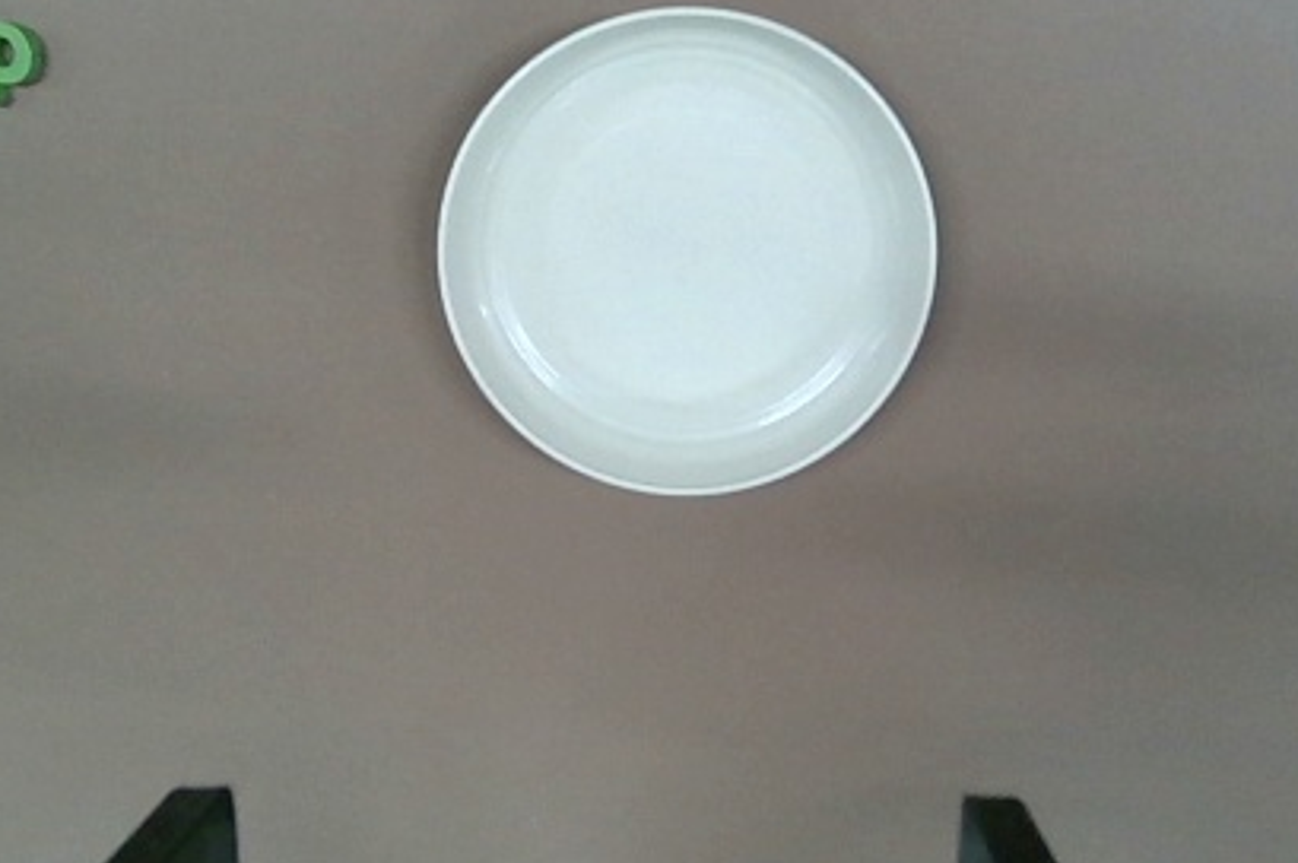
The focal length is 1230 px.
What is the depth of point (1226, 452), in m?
0.54
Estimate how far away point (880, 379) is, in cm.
50.9
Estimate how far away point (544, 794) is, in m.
0.59
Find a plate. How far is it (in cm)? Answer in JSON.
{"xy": [687, 245], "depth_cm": 50.8}
